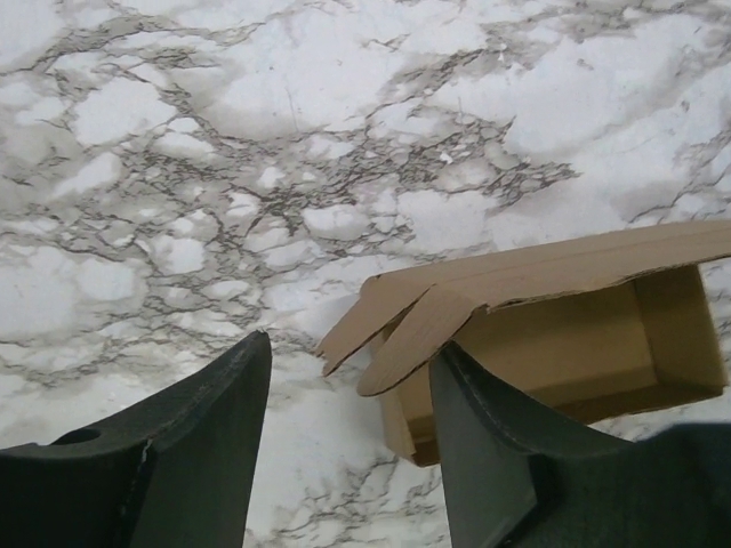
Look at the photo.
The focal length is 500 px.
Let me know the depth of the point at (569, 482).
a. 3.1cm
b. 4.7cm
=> b
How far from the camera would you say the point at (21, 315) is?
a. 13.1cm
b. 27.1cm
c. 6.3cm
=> b
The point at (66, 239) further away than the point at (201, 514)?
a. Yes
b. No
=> a
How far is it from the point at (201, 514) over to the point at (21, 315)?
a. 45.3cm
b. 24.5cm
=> b
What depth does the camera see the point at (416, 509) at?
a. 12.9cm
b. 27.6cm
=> b
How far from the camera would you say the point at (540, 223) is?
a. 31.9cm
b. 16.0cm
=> a
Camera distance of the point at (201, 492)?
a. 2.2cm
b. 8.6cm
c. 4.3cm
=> b
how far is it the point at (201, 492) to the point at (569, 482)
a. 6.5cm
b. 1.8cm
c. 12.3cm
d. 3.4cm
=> a
